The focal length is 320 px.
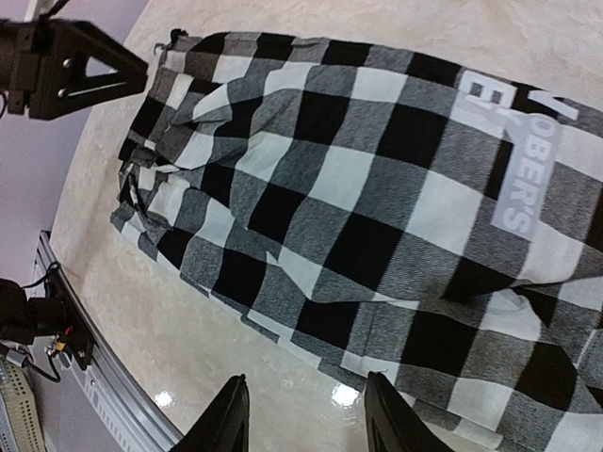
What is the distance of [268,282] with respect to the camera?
23.8cm

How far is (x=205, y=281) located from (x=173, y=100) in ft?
0.577

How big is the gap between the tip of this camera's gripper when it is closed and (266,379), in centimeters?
17.3

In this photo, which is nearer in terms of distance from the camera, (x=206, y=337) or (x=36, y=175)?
(x=206, y=337)

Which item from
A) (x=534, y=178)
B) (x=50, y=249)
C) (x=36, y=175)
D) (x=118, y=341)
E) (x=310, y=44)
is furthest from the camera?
(x=50, y=249)

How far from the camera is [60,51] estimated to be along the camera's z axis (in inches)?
5.64

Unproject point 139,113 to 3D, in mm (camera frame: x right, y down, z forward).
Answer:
(-167, -114, 286)

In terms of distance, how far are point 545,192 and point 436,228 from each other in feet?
0.235

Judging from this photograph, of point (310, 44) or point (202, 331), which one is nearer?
point (310, 44)

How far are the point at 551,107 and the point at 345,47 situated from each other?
158 millimetres

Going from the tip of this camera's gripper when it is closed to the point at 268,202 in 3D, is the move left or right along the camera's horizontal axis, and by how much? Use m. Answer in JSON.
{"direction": "left", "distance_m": 0.026}

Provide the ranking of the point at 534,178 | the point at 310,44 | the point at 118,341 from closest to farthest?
the point at 534,178, the point at 310,44, the point at 118,341

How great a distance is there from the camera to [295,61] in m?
0.251

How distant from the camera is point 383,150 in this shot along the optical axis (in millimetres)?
187

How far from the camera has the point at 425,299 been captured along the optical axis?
16.6cm

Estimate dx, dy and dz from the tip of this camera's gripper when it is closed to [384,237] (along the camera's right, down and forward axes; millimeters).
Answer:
(45, -45, 85)

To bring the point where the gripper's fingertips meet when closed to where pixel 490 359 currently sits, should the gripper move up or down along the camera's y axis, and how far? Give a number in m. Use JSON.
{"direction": "down", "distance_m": 0.028}

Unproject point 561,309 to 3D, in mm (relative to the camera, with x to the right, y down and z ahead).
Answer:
(163, 53, 153)

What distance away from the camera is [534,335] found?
0.141 metres

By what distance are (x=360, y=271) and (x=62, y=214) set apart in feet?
1.772

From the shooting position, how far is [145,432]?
308 millimetres

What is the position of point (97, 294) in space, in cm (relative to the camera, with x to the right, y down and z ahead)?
(-28.3, 9.6, 37.4)

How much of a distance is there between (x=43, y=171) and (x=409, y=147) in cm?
60.7

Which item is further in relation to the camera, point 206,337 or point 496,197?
point 206,337

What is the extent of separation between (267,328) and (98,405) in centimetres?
36.6

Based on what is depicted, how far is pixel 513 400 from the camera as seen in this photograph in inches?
5.89

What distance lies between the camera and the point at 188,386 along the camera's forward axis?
0.282 metres
